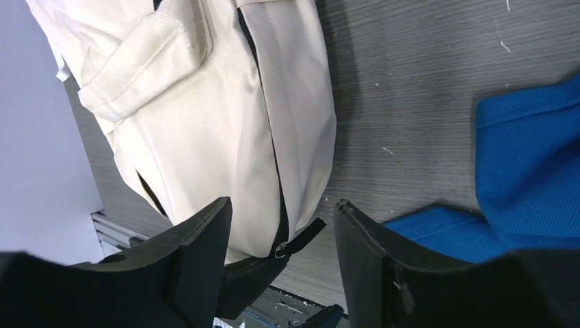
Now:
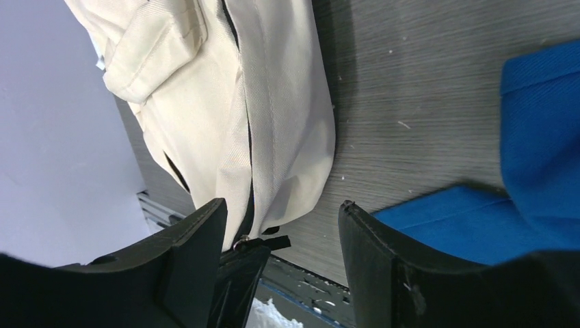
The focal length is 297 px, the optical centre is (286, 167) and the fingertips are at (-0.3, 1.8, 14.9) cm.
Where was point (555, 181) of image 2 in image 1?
[523, 202]
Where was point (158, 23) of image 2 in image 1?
[164, 32]
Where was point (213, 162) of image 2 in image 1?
[208, 178]
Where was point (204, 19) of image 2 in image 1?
[210, 32]
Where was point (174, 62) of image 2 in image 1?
[175, 73]
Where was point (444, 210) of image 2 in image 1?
[425, 229]
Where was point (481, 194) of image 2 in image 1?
[458, 214]
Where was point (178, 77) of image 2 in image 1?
[173, 90]
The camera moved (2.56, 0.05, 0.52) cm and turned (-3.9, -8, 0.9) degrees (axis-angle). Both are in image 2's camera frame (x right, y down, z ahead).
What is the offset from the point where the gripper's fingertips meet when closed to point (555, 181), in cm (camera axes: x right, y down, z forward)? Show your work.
Match in image 1: (523, 202)
Lens distortion: small
Without the rotation = (523, 202) rotated by (3.9, 8, -0.9) degrees = (599, 180)
Shift in x = 599 - 555 = 44 px
Pixels from centre = 599 - 286 = 313 px
Depth = (focal length * move right - pixels from centre * move ahead) / shift = (297 * 2.56 - 313 * 0.52) / 44 = (760.32 - 162.76) / 44 = 597.56 / 44 = 13.6 cm
Right of the camera: about 12.5 cm
Down from the camera: about 0.6 cm
Offset = (right, down, depth) - fingertips = (12.5, 0.6, 13.6) - (-0.3, 1.8, 14.9) = (12.8, -1.2, -1.3) cm
Is that point where the fingertips would close? no
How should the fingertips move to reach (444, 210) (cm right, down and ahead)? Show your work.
Match in image 1: (425, 229)
Lens distortion: small
Without the rotation = (425, 229) rotated by (3.9, 8, -0.9) degrees = (478, 210)
Shift in x = 478 - 444 = 34 px
Pixels from centre = 478 - 286 = 192 px
Depth = (focal length * move right - pixels from centre * move ahead) / shift = (297 * 2.56 - 192 * 0.52) / 34 = (760.32 - 99.84) / 34 = 660.48 / 34 = 19.4 cm
Right of the camera: about 10.5 cm
Down from the camera: about 2.8 cm
Offset = (right, down, depth) - fingertips = (10.5, 2.8, 19.4) - (-0.3, 1.8, 14.9) = (10.8, 1.0, 4.5) cm
Is that point where the fingertips would close? no
